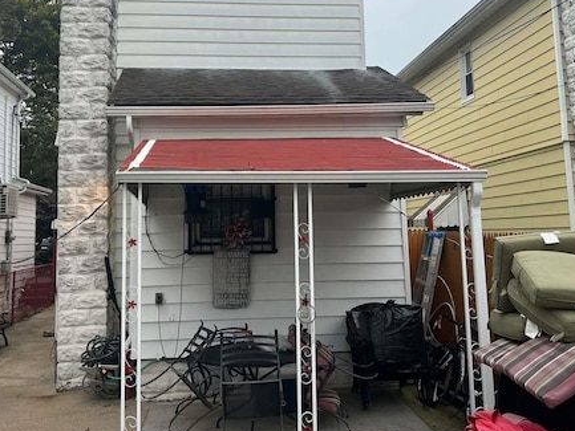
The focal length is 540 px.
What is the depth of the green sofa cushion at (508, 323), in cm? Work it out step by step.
Edge pixels: (489, 325), (525, 325)
Real span ≈ 28.3 cm
Span in pixels = 525 − 489 = 36 px
Distance = focal length × real span ÷ span in pixels = 540 × 28.3 ÷ 36 = 424.5 cm
